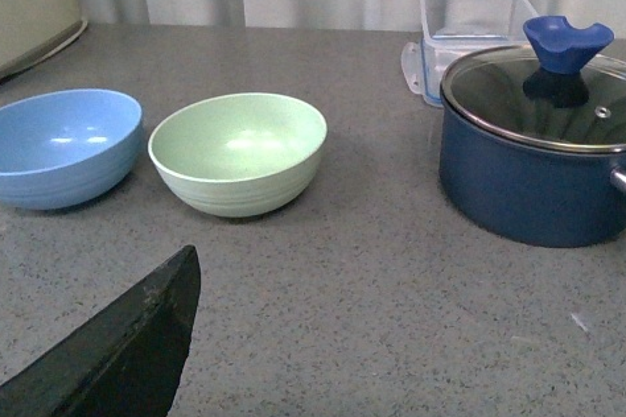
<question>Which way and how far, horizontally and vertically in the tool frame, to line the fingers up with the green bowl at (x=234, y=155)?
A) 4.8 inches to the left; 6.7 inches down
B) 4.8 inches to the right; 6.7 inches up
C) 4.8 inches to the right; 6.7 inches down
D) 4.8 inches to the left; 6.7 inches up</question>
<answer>A)</answer>
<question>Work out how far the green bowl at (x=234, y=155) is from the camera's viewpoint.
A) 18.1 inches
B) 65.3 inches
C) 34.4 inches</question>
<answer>A)</answer>
